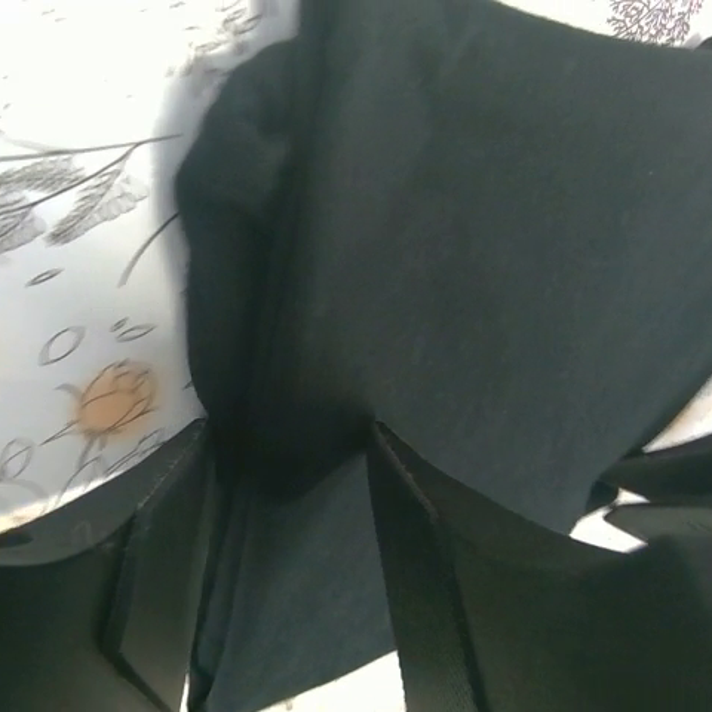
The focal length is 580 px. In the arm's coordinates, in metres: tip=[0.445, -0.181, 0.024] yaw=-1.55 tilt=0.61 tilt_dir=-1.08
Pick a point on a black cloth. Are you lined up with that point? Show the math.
Black cloth: pixel (479, 223)
Going straight down, the gripper lands at: (287, 431)
Error right in the image ≈ 0.052 m
Error up in the image ≈ 0.047 m
Image right, in the arm's axes = (cos(yaw), sin(yaw)) = (cos(-1.55), sin(-1.55)) = (0.021, -1.000)
Image up, in the arm's axes = (-sin(yaw), cos(yaw)) = (1.000, 0.021)
Move = error right × image right + error up × image up = 0.052 × (0.021, -1.000) + 0.047 × (1.000, 0.021) = (0.048, -0.051) m
Goal = tip + move = (0.445, -0.181) + (0.048, -0.051) = (0.493, -0.232) m
Length of the move = √(0.048² + (-0.051)²) = 0.070 m
Lined up (within 0.02 m)? 0.070 ≥ 0.02, so no
